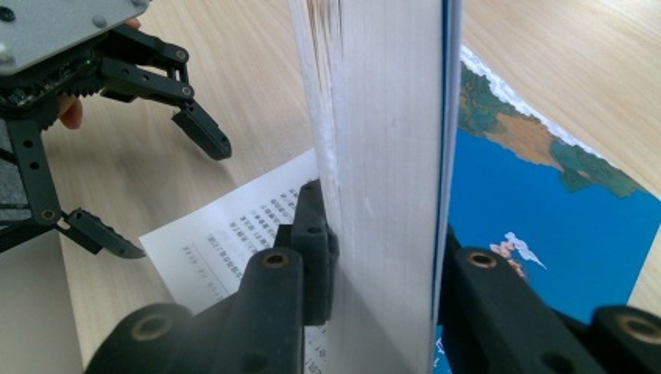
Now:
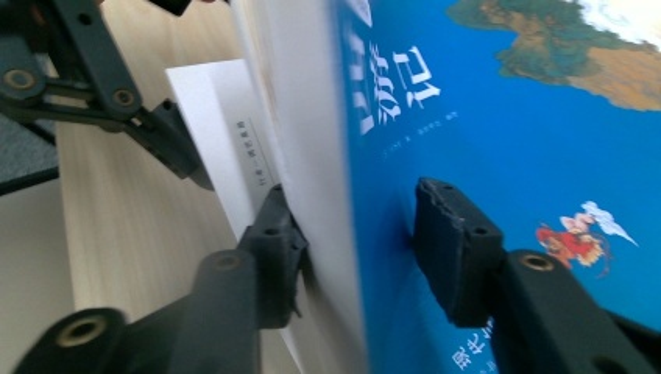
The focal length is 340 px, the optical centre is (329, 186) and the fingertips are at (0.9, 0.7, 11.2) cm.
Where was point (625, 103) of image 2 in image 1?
[526, 157]
